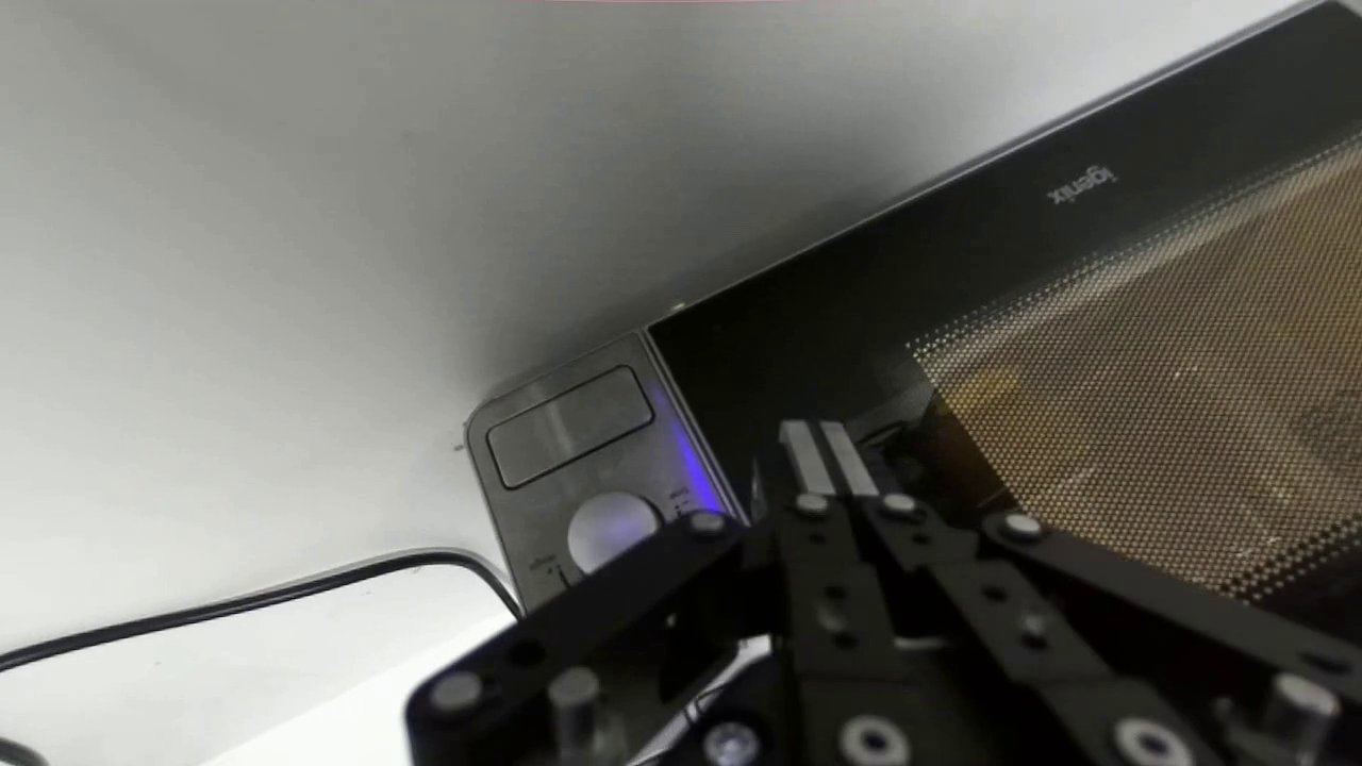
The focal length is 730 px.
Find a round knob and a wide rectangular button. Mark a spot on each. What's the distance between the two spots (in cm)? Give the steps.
Round knob: at (612, 529), depth ~ 23.9 cm
Wide rectangular button: at (569, 425), depth ~ 26.7 cm
Offset across the image ~ 3.7 cm
Depth offset = 26.7 - 23.9 = 2.8 cm
Total distance = sqrt(offset across the image**2 + depth offset**2) = sqrt(3.7**2 + 2.8**2) = 4.6 cm
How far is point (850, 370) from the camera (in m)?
0.26
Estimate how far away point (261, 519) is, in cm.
29.9
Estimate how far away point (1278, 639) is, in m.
0.09
